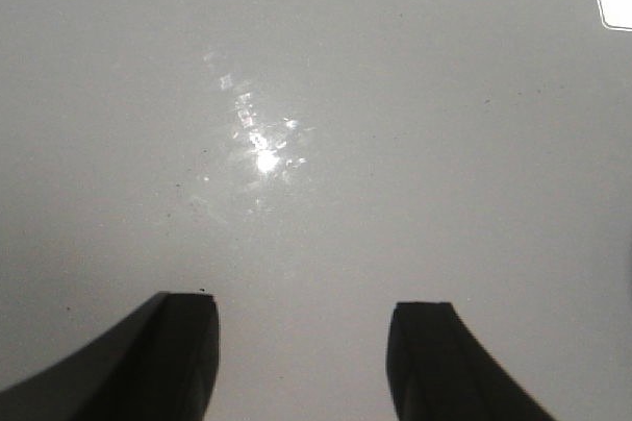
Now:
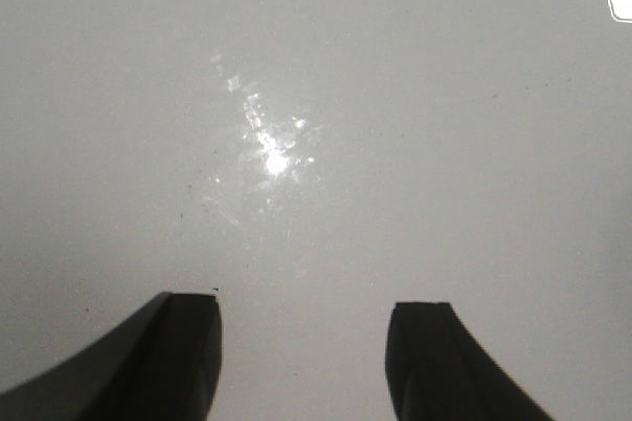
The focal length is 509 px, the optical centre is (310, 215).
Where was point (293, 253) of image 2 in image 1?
[282, 254]
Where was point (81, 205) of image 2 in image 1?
[66, 202]
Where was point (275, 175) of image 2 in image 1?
[265, 175]
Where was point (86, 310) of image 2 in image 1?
[68, 309]
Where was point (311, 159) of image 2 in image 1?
[303, 160]
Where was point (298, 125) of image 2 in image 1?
[289, 126]
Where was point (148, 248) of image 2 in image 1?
[134, 247]
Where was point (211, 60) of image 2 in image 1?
[203, 59]
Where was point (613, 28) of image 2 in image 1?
[605, 36]
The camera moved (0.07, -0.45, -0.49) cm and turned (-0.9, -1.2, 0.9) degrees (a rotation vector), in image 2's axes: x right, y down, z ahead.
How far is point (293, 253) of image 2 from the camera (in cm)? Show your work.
Same point in image 1: (282, 254)
Lens distortion: small
Corrected for the turn = (282, 254) rotated by (0.9, 1.2, -0.9) degrees = (293, 246)
Parallax in y = 246 − 253 = -7 px, too small to triangulate
Depth ≈ 31.0 cm
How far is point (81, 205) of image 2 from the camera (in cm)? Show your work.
Same point in image 1: (66, 202)
Lens distortion: small
Corrected for the turn = (66, 202) rotated by (0.9, 1.2, -0.9) degrees = (79, 198)
Parallax in y = 198 − 205 = -7 px, too small to triangulate
Depth ≈ 32.0 cm
